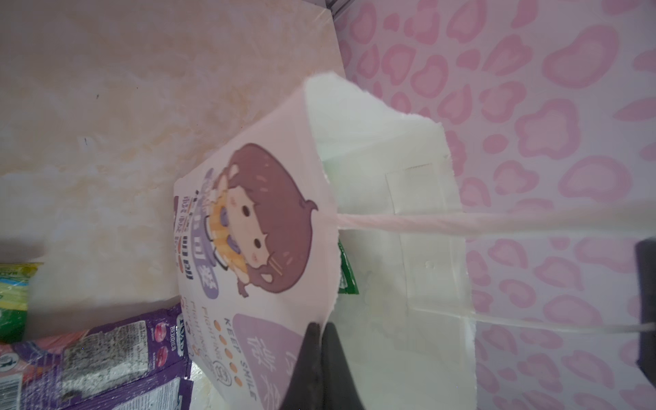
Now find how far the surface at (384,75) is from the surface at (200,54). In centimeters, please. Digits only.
38.3
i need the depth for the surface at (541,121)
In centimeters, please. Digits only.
37.2
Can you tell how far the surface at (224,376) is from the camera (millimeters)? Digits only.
193
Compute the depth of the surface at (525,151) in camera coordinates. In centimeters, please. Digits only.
39.6
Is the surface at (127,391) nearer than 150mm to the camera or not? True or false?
false
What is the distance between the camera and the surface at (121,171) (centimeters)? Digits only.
25.4
